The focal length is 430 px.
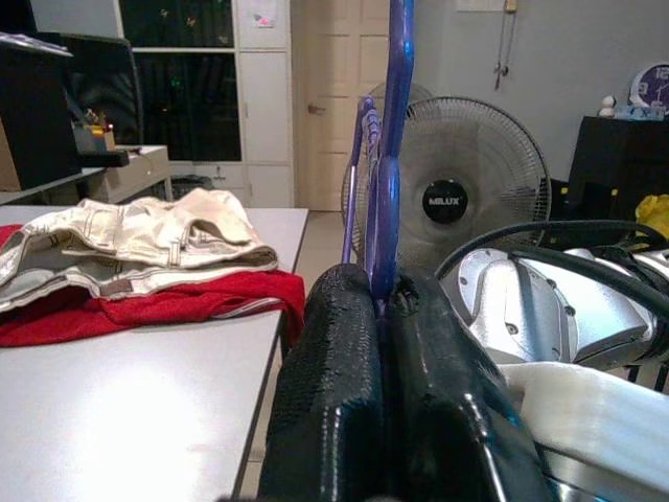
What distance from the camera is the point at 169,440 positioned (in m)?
0.328

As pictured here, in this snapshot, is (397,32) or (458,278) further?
(458,278)

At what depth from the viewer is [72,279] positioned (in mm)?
484

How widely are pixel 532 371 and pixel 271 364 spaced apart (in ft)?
1.191

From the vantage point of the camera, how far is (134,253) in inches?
21.87

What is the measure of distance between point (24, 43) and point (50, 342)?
95.2cm

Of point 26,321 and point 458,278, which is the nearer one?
point 458,278

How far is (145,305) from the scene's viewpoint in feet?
1.634

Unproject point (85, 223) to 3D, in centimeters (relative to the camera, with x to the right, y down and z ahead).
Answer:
(-34.2, -4.1, 56.6)

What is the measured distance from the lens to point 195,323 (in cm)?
49.0

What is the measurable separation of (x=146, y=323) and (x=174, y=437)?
0.606ft

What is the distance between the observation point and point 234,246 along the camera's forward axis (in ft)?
2.184

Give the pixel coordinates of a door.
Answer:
(336, 94)

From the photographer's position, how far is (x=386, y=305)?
0.081 m

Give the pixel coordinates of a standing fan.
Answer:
[450, 179]

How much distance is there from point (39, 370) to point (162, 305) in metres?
0.132

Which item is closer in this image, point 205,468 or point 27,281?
point 205,468

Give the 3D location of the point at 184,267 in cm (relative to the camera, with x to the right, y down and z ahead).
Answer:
(-21.1, 1.8, 57.4)

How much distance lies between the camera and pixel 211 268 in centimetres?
58.9
